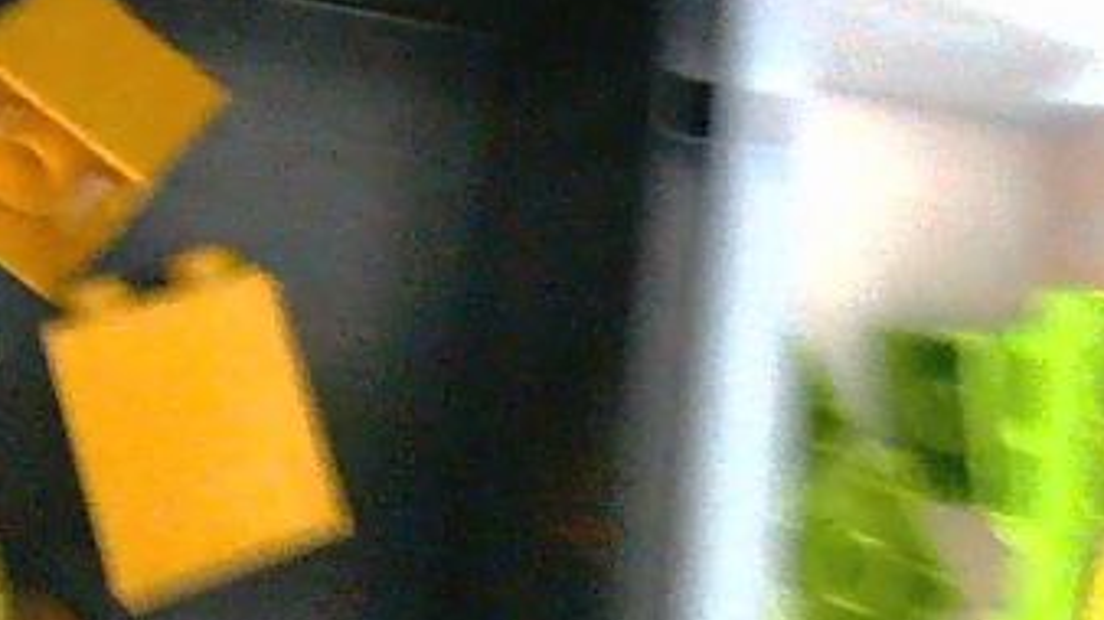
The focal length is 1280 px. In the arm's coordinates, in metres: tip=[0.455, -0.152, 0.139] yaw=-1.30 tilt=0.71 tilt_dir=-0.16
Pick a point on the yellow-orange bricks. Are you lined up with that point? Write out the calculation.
Yellow-orange bricks: pixel (194, 429)
Spot straight below the gripper: (324, 463)
Gap right in the image ≈ -0.018 m
Gap up in the image ≈ 0.005 m
Image right, in the arm's axes = (cos(yaw), sin(yaw)) = (cos(-1.30), sin(-1.30)) = (0.267, -0.964)
Image up, in the arm's axes = (-sin(yaw), cos(yaw)) = (0.964, 0.267)
Move = gap right × image right + gap up × image up = -0.018 × (0.267, -0.964) + 0.005 × (0.964, 0.267) = (0.000, 0.019) m
Goal = tip + move = (0.455, -0.152) + (0.000, 0.019) = (0.455, -0.133) m
Distance to move = √(0.000² + 0.019²) = 0.019 m
Lined up (within 0.02 m)? 0.019 < 0.02, so yes
